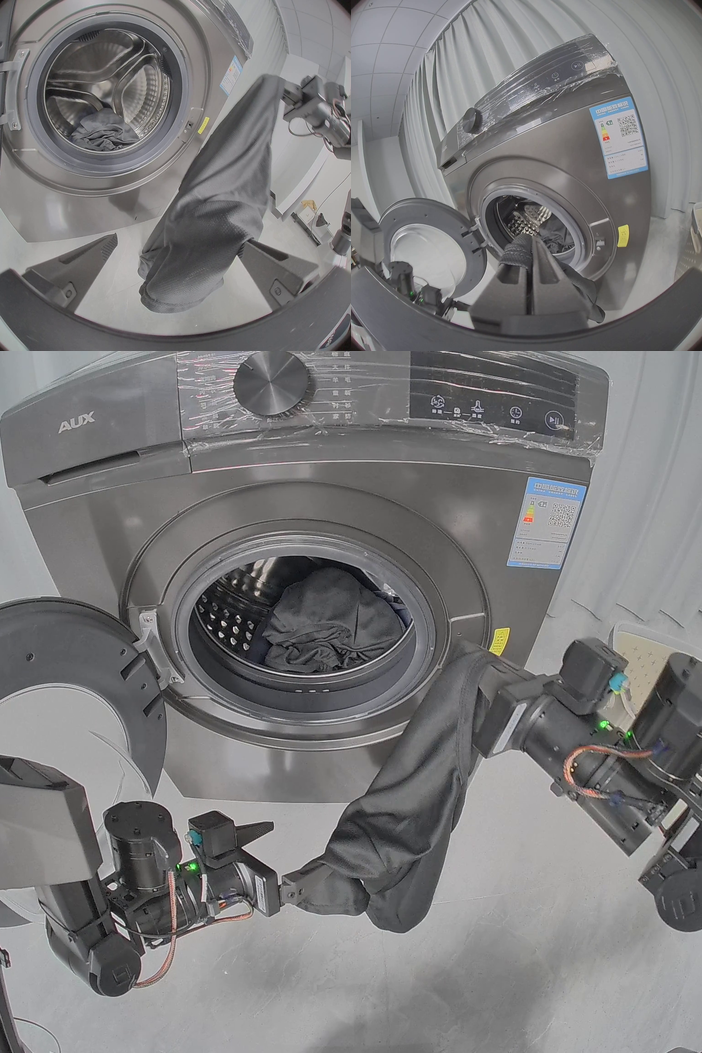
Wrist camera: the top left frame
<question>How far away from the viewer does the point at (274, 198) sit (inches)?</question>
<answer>Somewhere near 72 inches.</answer>
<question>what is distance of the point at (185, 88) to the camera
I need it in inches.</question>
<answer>Looks like 9 inches.</answer>
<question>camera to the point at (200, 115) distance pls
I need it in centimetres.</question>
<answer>I'd estimate 31 centimetres.</answer>
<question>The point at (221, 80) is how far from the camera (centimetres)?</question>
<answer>26 centimetres or so.</answer>
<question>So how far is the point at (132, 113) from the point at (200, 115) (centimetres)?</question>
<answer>Roughly 33 centimetres in a straight line.</answer>
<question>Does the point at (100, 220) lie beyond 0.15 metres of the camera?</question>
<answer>yes</answer>
